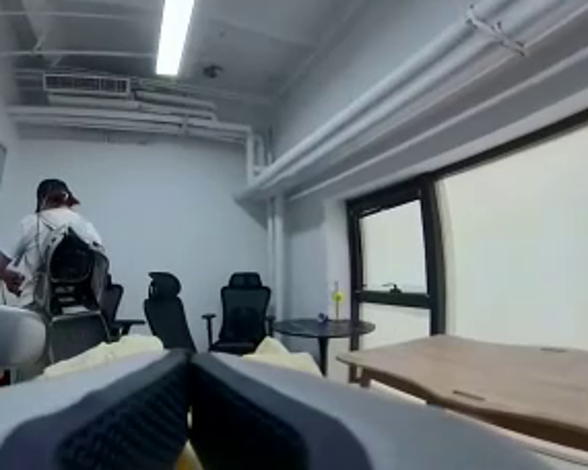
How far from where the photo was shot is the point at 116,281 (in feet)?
10.029

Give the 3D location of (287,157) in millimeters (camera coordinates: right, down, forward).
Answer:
(-36, -670, 2736)

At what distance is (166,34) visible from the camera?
1.935m

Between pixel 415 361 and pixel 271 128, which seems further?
pixel 271 128

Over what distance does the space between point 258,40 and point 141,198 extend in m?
2.234

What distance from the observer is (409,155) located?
2379 millimetres

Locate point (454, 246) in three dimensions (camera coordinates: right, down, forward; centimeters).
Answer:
(119.3, 9.7, 238.5)

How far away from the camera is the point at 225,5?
2388mm

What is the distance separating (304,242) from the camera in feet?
11.866

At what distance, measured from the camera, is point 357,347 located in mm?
3262

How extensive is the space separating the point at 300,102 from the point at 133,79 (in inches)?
74.93

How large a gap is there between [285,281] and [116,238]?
2059 mm

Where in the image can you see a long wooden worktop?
(549, 392)

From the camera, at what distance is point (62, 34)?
7.253 ft

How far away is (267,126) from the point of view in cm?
413.1

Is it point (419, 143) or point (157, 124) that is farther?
point (157, 124)

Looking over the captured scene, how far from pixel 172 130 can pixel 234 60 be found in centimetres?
110.5

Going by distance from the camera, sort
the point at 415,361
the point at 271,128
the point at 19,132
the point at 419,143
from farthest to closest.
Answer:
the point at 271,128, the point at 19,132, the point at 419,143, the point at 415,361
